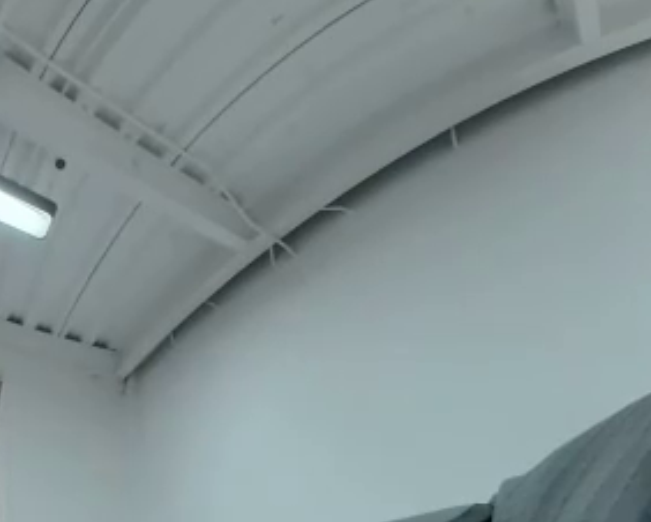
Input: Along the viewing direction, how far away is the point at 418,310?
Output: 4.2 ft.
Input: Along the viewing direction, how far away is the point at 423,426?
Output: 3.6 ft.
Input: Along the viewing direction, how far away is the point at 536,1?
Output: 3.7 ft.
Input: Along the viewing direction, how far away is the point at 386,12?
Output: 4.1 ft.
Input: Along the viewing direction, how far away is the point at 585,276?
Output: 2.9 ft.
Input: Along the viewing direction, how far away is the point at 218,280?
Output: 6.9 ft.
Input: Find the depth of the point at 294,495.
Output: 4.6 ft.
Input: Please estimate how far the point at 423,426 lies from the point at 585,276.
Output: 2.5 ft.
